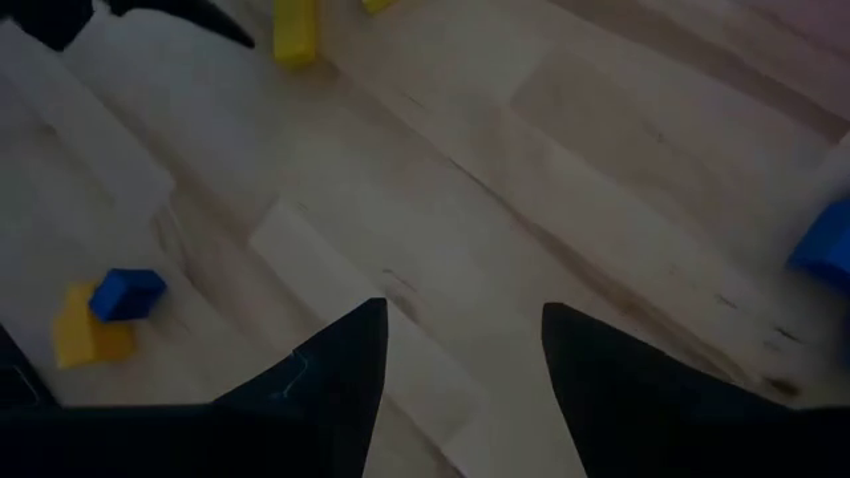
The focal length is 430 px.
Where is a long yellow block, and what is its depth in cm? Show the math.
Location: (89, 340)
Edges: (85, 284), (97, 361)
Span in the image = √((97 - 85)² + (361 - 284)²) = 78 px
Real span ≈ 5.5 cm
Distance = focal length · real span / span in the image = 430 · 5.5 / 78 = 30.3 cm
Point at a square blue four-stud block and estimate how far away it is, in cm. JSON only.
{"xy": [130, 287], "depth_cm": 29.1}
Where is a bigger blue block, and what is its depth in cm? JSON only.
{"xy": [821, 252], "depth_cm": 19.8}
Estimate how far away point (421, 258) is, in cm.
27.0
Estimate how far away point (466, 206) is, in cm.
26.6
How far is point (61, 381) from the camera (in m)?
0.335
